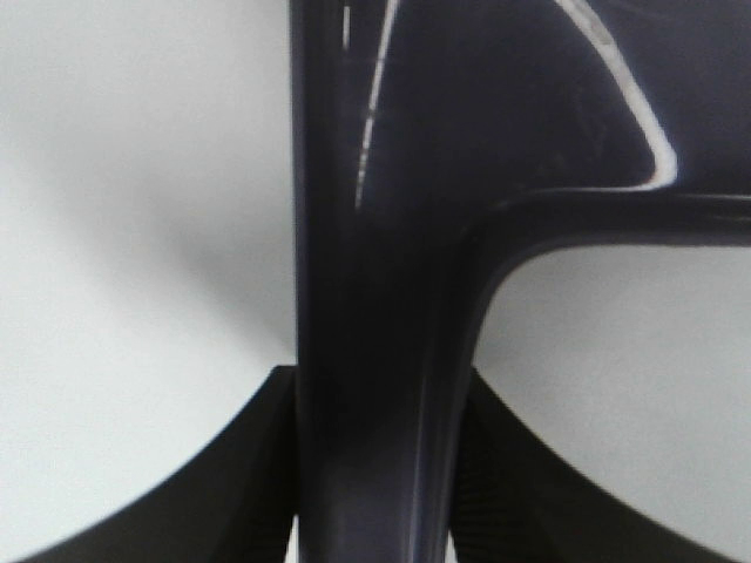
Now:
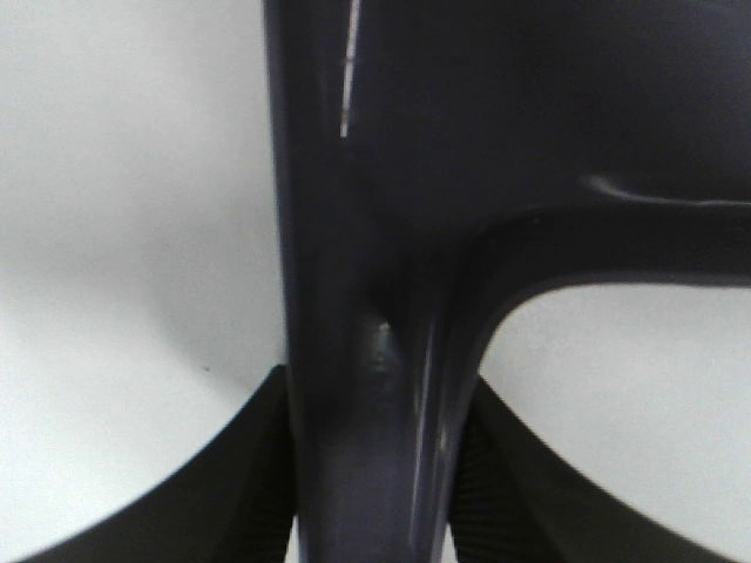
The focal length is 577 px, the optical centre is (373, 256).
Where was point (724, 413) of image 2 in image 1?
out of view
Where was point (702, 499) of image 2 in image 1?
out of view
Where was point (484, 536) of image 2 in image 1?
on the gripper
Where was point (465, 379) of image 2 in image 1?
on the gripper
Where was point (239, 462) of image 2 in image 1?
on the gripper
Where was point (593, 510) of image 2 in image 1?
on the gripper
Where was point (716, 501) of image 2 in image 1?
out of view
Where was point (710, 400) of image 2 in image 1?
out of view
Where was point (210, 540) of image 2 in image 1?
on the gripper
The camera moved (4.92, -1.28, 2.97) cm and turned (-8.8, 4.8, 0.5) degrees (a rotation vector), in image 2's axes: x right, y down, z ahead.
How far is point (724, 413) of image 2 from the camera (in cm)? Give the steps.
Same point in image 1: out of view, so can't triangulate
Depth ≈ 12.1 cm
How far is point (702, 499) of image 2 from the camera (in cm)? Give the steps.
Same point in image 1: out of view, so can't triangulate
Depth ≈ 13.4 cm
